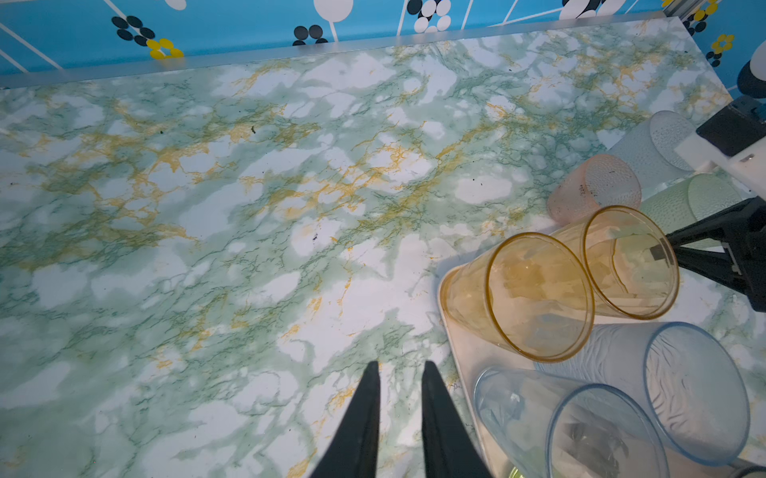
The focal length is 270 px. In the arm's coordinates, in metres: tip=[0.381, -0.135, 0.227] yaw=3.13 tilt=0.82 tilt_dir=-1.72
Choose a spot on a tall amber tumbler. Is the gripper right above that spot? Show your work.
Tall amber tumbler: pixel (620, 246)
Spot straight below the gripper: (368, 340)
Offset right in the image ≈ 0.223 m
Offset up in the image ≈ 0.077 m
Image right, in the arm's axes = (cos(yaw), sin(yaw)) = (cos(3.13), sin(3.13)) = (-1.000, 0.012)
Image up, in the arm's axes = (-sin(yaw), cos(yaw)) = (-0.012, -1.000)
Move = offset right × image right + offset up × image up = 0.223 × (-1.000, 0.012) + 0.077 × (-0.012, -1.000) = (-0.224, -0.074) m
New position = tip + move = (0.381, -0.135) + (-0.224, -0.074) = (0.157, -0.209) m
Distance to move = √((-0.224)² + (-0.074)²) = 0.236 m
Lined up (within 0.02 m)? 0.236 ≥ 0.02, so no
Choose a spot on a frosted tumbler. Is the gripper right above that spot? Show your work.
Frosted tumbler: pixel (663, 362)
Spot straight below the gripper: (368, 340)
Offset right in the image ≈ 0.256 m
Offset up in the image ≈ -0.017 m
Image right, in the arm's axes = (cos(yaw), sin(yaw)) = (cos(3.13), sin(3.13)) = (-1.000, 0.012)
Image up, in the arm's axes = (-sin(yaw), cos(yaw)) = (-0.012, -1.000)
Move = offset right × image right + offset up × image up = 0.256 × (-1.000, 0.012) + (-0.017) × (-0.012, -1.000) = (-0.256, 0.020) m
New position = tip + move = (0.381, -0.135) + (-0.256, 0.020) = (0.125, -0.115) m
Distance to move = √((-0.256)² + 0.020²) = 0.257 m
Lined up (within 0.02 m)? 0.257 ≥ 0.02, so no
